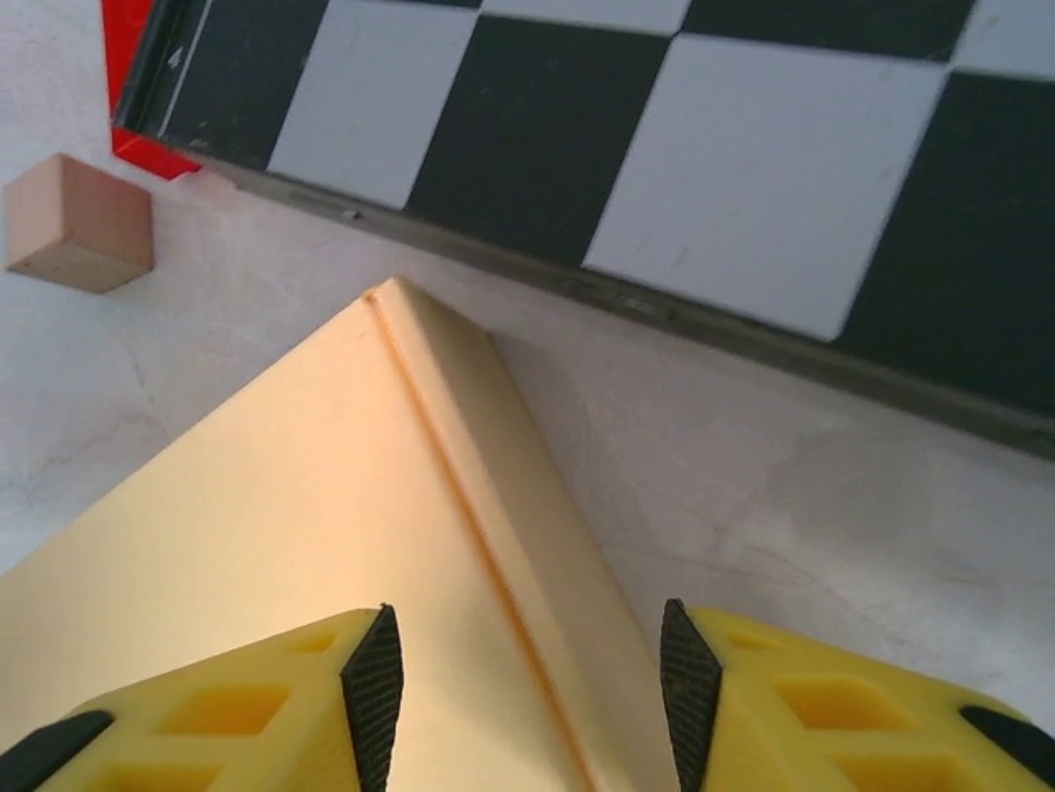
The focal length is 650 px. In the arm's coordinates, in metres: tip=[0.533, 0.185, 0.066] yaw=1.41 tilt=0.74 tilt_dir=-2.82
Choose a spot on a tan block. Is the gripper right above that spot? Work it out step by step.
Tan block: pixel (78, 221)
Spot straight below the gripper: (547, 634)
Offset right in the image ≈ -0.157 m
Offset up in the image ≈ 0.106 m
Image right, in the arm's axes = (cos(yaw), sin(yaw)) = (cos(1.41), sin(1.41)) = (0.160, 0.987)
Image up, in the arm's axes = (-sin(yaw), cos(yaw)) = (-0.987, 0.160)
Move = offset right × image right + offset up × image up = -0.157 × (0.160, 0.987) + 0.106 × (-0.987, 0.160) = (-0.130, -0.138) m
New position = tip + move = (0.533, 0.185) + (-0.130, -0.138) = (0.403, 0.047) m
Length of the move = √((-0.130)² + (-0.138)²) = 0.190 m
Lined up (within 0.02 m)? 0.190 ≥ 0.02, so no
